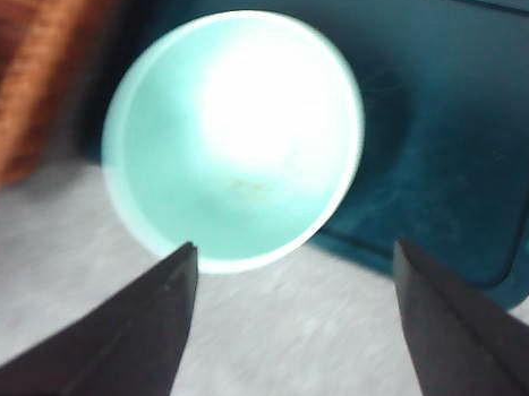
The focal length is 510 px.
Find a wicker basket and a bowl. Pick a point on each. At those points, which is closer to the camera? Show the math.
Wicker basket: at (26, 102), depth ≈ 26.2 cm
Bowl: at (232, 128), depth ≈ 29.1 cm
Comparison: 26.2 < 29.1
Closer to the camera: wicker basket
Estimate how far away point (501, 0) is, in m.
0.270
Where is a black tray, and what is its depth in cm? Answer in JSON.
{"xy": [477, 74], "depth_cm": 26.8}
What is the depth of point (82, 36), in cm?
30.4
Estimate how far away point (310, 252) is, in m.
0.275
